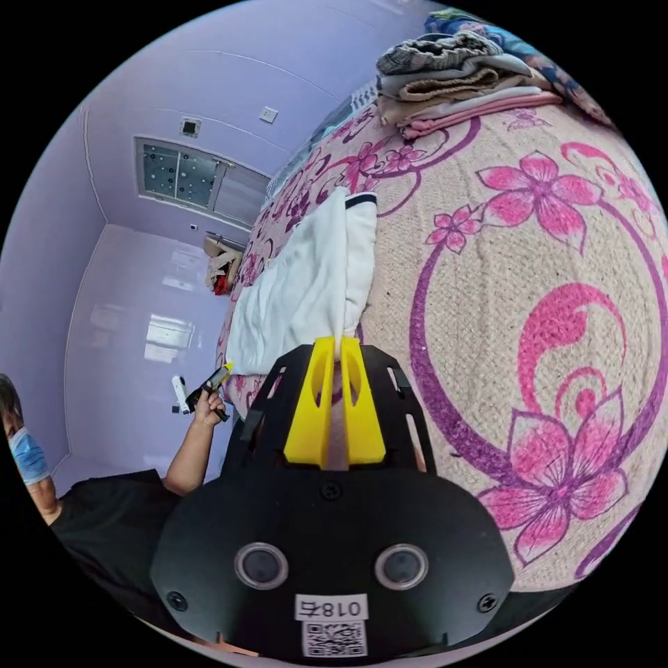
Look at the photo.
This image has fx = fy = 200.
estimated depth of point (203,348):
2114mm
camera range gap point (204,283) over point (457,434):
2021mm
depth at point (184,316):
1962mm
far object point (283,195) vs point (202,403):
point (283,195)
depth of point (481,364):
104mm
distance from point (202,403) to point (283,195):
814mm
